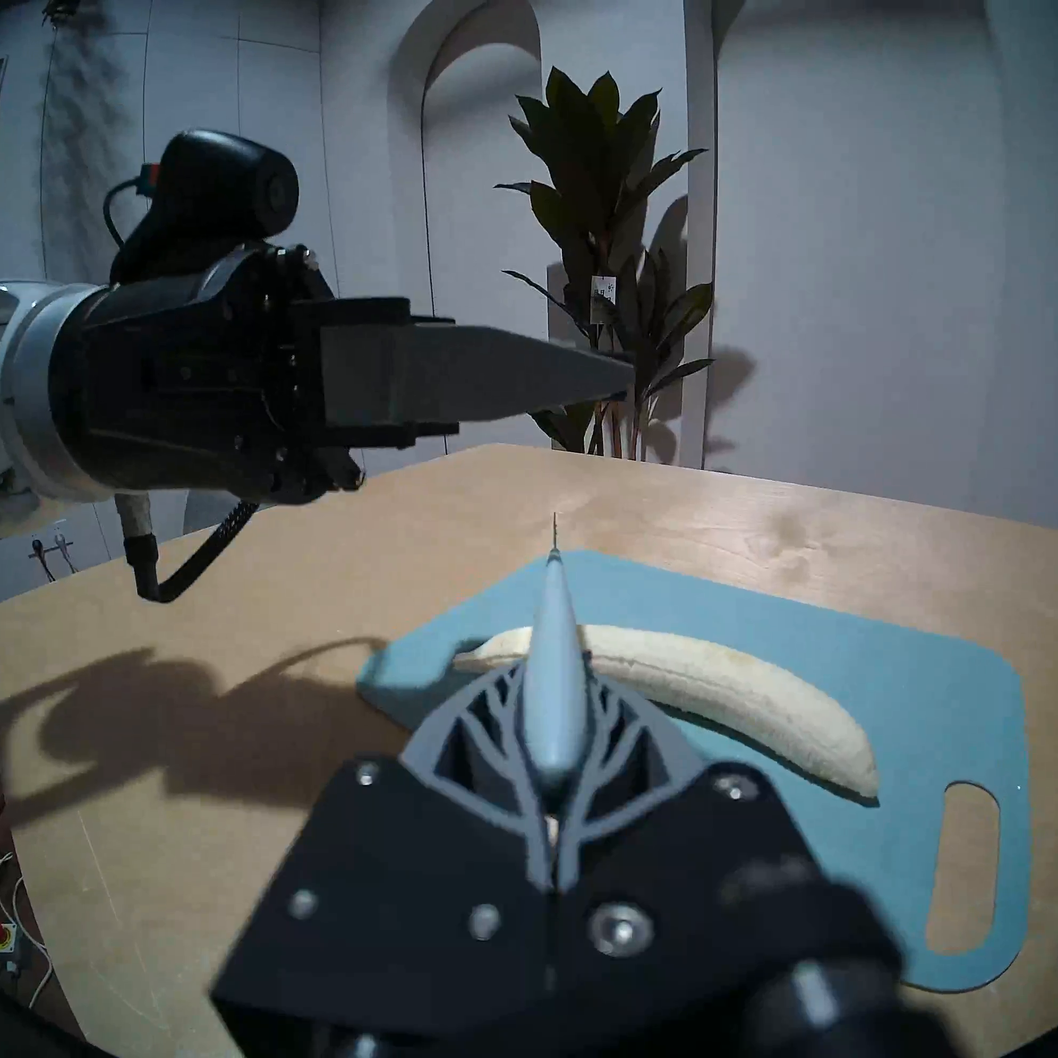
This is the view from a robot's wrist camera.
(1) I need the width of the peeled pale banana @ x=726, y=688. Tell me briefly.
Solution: Around 1.1 inches, I'd say.
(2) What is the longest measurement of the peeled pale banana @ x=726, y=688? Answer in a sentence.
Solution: I'd guess 4.7 inches.
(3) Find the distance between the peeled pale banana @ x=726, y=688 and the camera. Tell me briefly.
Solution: Maybe 7.7 inches.
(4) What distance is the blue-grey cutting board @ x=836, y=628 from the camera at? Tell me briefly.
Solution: 10.4 inches from the camera.
